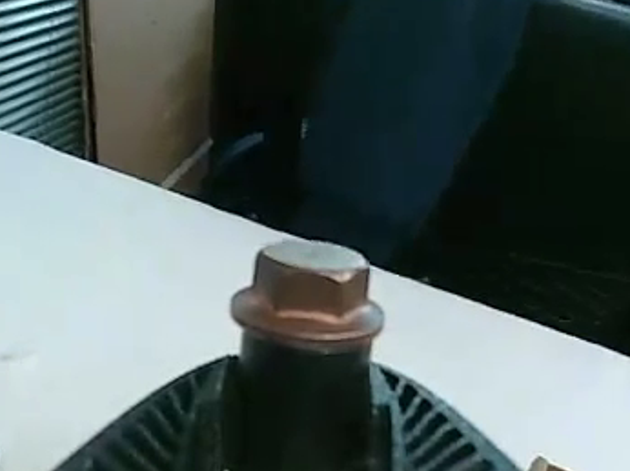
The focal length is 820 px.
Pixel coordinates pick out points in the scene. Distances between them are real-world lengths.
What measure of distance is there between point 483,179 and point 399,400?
0.601m

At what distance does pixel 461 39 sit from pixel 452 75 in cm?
2.4

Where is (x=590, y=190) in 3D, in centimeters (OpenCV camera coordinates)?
(23.6, -3.9, 70.0)

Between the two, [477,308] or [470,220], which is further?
[470,220]

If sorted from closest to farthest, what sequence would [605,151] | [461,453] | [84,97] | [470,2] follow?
1. [461,453]
2. [470,2]
3. [605,151]
4. [84,97]

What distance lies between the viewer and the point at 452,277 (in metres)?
0.809

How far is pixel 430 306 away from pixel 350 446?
1.406ft

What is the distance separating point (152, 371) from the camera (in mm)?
433

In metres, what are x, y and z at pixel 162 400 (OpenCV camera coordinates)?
(-0.021, 0.023, 0.115)

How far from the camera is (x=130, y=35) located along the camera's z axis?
134.7 centimetres

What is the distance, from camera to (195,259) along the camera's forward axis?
53.6cm

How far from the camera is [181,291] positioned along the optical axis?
502 mm

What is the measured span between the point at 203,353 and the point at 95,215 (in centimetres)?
15.9

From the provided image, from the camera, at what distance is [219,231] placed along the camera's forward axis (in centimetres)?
57.2

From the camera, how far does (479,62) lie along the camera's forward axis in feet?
1.821

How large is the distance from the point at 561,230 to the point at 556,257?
0.143 feet

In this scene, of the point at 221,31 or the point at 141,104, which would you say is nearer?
the point at 141,104

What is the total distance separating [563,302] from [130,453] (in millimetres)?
762

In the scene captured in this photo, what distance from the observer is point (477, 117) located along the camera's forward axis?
0.577 meters

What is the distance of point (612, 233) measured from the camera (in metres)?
0.741

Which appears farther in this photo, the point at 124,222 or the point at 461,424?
the point at 124,222

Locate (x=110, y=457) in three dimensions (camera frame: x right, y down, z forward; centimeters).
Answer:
(-2.6, 2.8, 10.3)

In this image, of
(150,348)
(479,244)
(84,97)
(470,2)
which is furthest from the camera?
(84,97)
